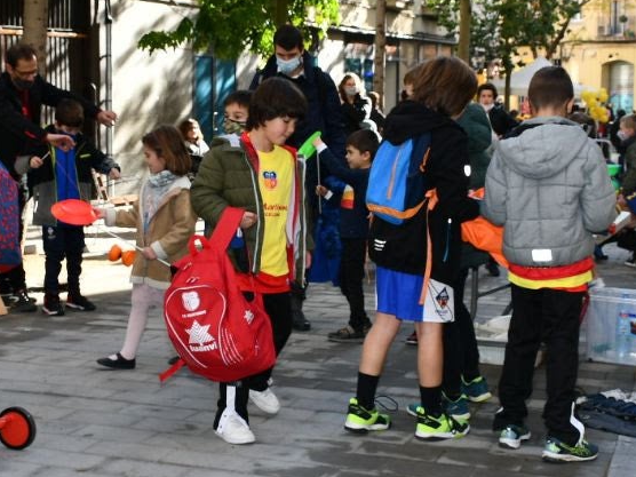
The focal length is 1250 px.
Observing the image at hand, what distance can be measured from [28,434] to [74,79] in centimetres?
1406

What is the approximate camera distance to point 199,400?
22.0ft

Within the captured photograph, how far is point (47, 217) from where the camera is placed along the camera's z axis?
926cm

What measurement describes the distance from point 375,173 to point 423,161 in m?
0.27

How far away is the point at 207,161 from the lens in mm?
6065

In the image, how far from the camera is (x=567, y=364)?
564cm

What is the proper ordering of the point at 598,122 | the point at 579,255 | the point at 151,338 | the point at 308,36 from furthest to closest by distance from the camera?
the point at 598,122 > the point at 308,36 > the point at 151,338 > the point at 579,255

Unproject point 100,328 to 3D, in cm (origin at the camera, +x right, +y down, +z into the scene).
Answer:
(-154, 64, 875)

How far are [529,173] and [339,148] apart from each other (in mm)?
3371

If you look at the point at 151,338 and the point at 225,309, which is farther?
the point at 151,338

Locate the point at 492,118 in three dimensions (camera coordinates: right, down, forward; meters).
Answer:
(2.14, -1.48, 15.56)

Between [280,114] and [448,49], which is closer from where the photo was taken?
[280,114]

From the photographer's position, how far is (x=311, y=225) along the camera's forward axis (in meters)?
8.15

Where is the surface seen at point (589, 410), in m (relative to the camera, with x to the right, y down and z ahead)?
(1.38, 0.87, 6.50)

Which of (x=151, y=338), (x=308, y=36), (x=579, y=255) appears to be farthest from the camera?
(x=308, y=36)

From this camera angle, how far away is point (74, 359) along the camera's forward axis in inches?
301

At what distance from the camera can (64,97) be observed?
939 cm

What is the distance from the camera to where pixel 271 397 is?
645 cm

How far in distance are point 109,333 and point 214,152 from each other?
292cm

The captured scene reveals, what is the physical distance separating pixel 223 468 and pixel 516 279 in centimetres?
157

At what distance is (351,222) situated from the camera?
339 inches

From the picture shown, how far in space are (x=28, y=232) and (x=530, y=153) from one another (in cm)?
1077
